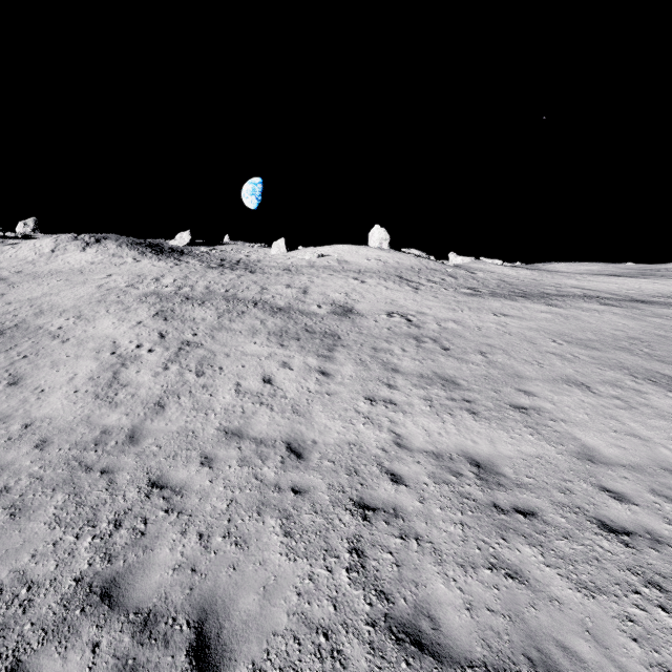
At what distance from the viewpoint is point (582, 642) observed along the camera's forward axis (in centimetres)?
401

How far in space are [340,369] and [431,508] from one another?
258 inches

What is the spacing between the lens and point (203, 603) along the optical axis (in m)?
4.45

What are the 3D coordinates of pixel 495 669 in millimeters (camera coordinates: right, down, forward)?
(1776, 3723, 3752)

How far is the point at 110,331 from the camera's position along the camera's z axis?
16391 millimetres

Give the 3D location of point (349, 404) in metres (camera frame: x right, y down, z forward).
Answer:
(0.38, 2.01, 9.80)

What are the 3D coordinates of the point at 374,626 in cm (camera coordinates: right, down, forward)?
(48, 361, 418)

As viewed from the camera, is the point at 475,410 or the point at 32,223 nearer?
the point at 475,410

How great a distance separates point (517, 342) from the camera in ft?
47.2

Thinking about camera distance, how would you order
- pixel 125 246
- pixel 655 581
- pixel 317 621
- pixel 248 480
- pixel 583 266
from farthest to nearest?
1. pixel 583 266
2. pixel 125 246
3. pixel 248 480
4. pixel 655 581
5. pixel 317 621

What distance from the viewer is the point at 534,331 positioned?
1583cm

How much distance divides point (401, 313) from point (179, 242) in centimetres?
4467

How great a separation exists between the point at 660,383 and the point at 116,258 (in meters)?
45.2

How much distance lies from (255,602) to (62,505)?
425cm

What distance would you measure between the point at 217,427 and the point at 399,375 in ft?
19.9

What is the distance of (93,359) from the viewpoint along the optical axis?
1315cm

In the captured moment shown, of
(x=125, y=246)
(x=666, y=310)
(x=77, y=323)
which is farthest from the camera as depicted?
(x=125, y=246)

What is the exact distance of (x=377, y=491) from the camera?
6.50 m

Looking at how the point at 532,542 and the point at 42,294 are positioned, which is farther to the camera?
the point at 42,294

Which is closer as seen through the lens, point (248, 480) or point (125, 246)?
point (248, 480)

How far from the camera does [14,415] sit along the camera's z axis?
924 centimetres

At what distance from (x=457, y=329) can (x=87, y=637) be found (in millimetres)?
15577

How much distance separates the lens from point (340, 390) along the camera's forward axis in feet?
35.0
